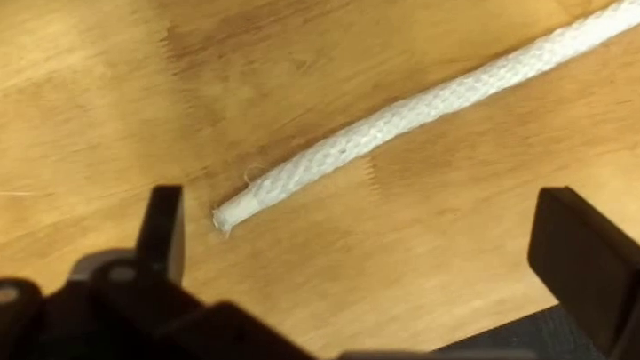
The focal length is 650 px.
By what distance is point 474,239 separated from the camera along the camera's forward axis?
386 mm

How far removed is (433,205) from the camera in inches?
14.87

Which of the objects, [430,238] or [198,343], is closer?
[198,343]

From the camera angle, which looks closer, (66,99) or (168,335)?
(168,335)

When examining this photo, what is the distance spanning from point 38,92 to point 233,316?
275mm

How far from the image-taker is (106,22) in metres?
0.33

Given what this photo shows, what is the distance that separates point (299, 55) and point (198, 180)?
0.09 m

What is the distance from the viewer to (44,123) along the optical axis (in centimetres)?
33.0

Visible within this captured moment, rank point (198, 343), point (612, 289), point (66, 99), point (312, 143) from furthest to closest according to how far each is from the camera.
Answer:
point (312, 143) → point (66, 99) → point (612, 289) → point (198, 343)

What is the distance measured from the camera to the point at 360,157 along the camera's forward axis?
36.5cm

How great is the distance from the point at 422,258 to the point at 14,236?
0.23 meters

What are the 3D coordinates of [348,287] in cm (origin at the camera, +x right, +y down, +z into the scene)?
(1.5, 6.1, 37.8)

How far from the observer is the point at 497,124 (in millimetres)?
375

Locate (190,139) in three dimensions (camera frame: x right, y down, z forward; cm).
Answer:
(-7.0, -2.2, 34.6)

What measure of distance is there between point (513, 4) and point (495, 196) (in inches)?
4.16

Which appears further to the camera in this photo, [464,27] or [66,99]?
[464,27]

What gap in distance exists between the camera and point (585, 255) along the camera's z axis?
0.15 metres

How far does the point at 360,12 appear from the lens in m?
0.35

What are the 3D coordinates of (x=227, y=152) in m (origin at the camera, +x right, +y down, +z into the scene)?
(-0.050, -0.015, 0.351)

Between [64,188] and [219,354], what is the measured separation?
281mm

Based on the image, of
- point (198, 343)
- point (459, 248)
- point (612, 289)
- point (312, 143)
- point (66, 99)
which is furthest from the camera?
point (459, 248)

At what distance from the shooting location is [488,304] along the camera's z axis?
1.294 feet

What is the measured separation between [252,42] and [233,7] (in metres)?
0.02
